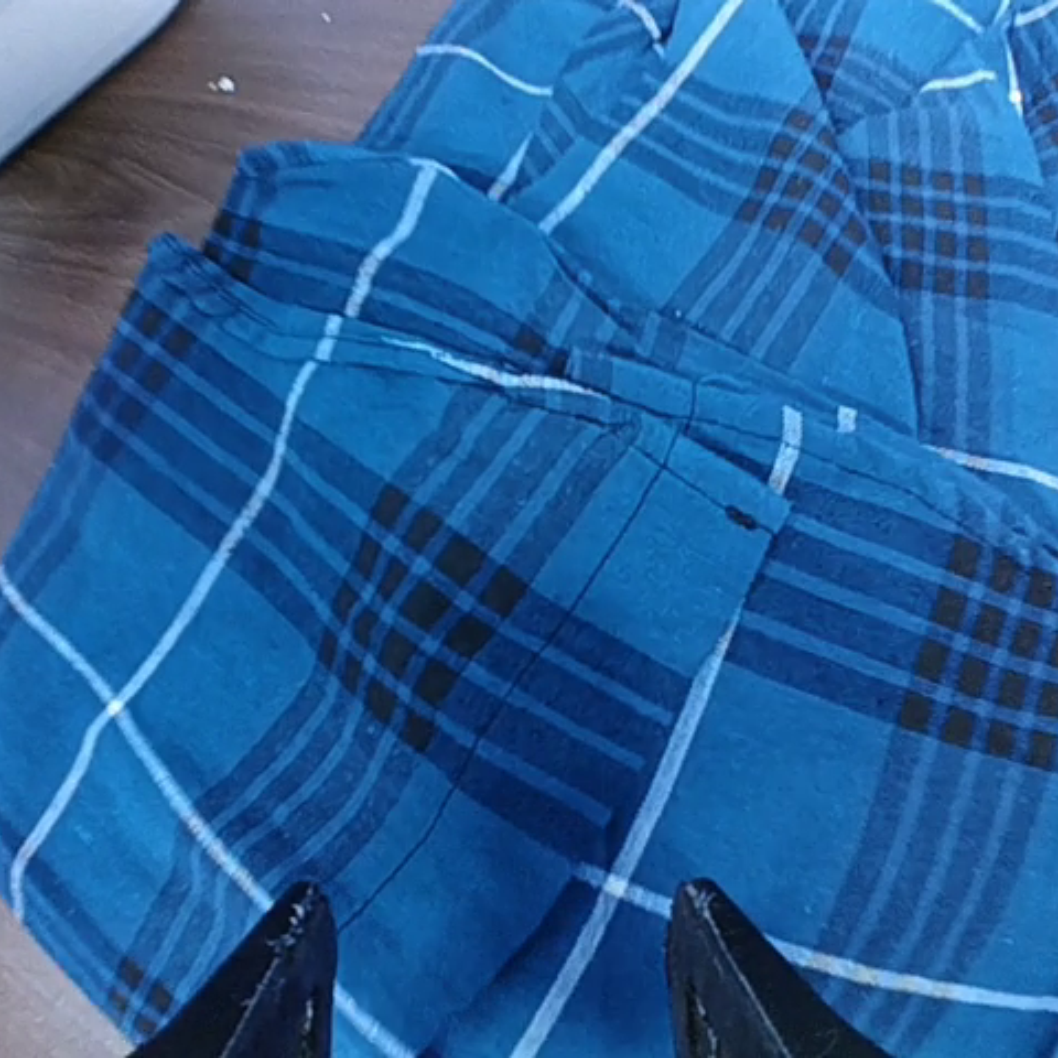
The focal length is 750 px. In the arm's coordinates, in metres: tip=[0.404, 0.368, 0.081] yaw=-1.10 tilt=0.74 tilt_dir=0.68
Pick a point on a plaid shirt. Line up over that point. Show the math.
Plaid shirt: pixel (618, 479)
Going straight down, the gripper lands at: (528, 893)
Gap right in the picture ≈ 0.018 m
Gap up in the picture ≈ 0.073 m
Picture right, in the arm's axes = (cos(yaw), sin(yaw)) = (cos(-1.10), sin(-1.10)) = (0.454, -0.891)
Picture up, in the arm's axes = (-sin(yaw), cos(yaw)) = (0.891, 0.454)
Move = gap right × picture right + gap up × picture up = 0.018 × (0.454, -0.891) + 0.073 × (0.891, 0.454) = (0.073, 0.017) m
New position = tip + move = (0.404, 0.368) + (0.073, 0.017) = (0.477, 0.385) m
Length of the move = √(0.073² + 0.017²) = 0.075 m
Lined up before the move (within 0.02 m)? 0.075 ≥ 0.02, so no
